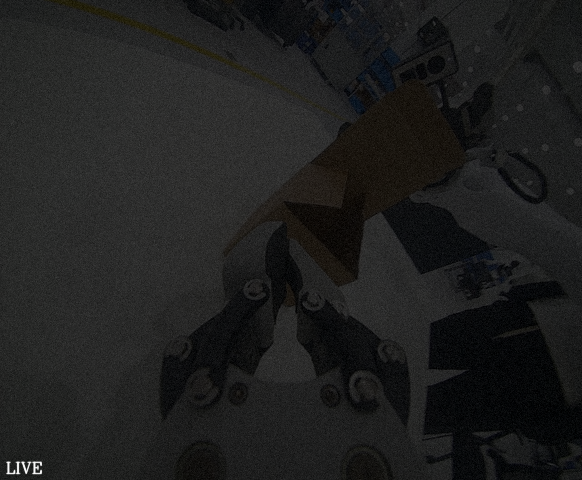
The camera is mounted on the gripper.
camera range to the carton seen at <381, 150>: 0.17 metres.
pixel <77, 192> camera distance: 0.14 metres.
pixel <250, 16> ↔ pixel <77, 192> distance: 4.54 metres.
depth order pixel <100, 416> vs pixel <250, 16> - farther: Pixel <250, 16>.
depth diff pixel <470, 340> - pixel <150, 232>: 0.50 metres.
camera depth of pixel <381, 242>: 0.49 metres.
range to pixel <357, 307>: 0.30 metres.
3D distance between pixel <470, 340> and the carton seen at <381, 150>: 0.81 metres.
